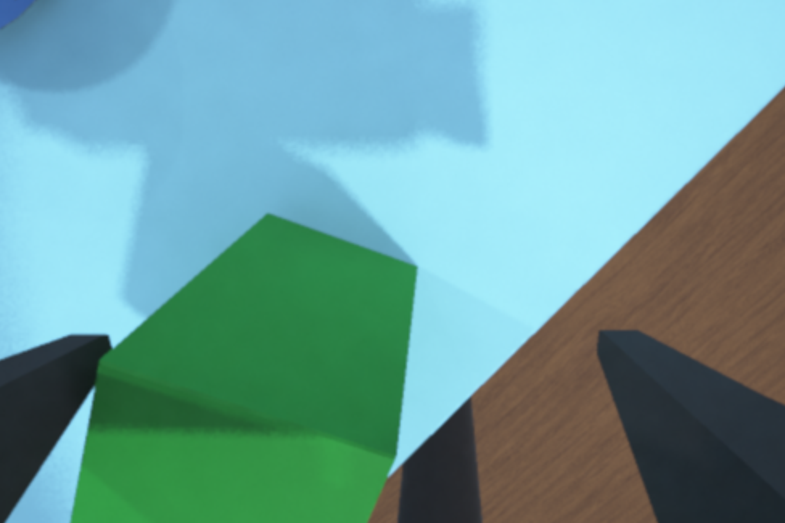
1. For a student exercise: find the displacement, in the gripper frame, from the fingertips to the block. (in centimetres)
left: 1.5; down: 0.5; back: 1.4
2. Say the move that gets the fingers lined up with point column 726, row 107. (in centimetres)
right: 9.8; up: 3.5
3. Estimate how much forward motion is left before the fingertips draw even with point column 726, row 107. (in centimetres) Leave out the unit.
6.6
